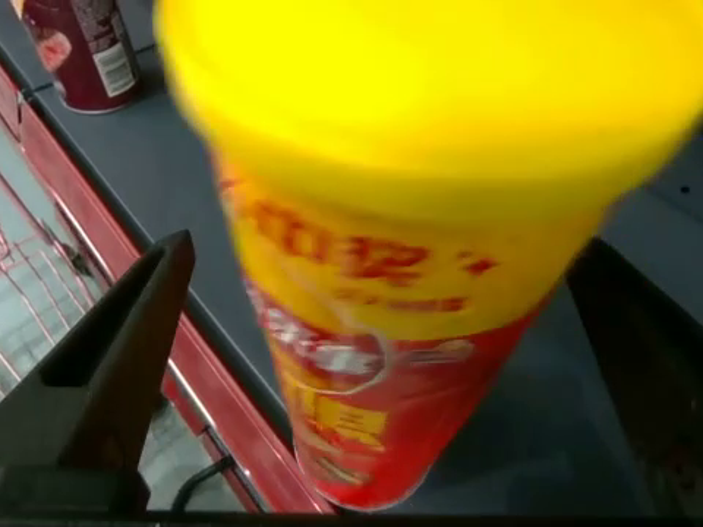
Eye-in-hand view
the point at column 49, row 303 distance to camera: 1257 mm
which farther the point at column 479, row 453 vs the point at column 687, row 212: The point at column 687, row 212
nearer to lens (the point at column 593, row 469 / the point at column 49, row 425): The point at column 49, row 425
Euclidean the point at column 479, row 453–the point at column 49, row 425: 207 mm
front-most of the point at column 693, row 229, the point at column 699, row 368: The point at column 699, row 368
the point at column 693, row 229 to the point at column 593, row 469 straight line: 190 mm
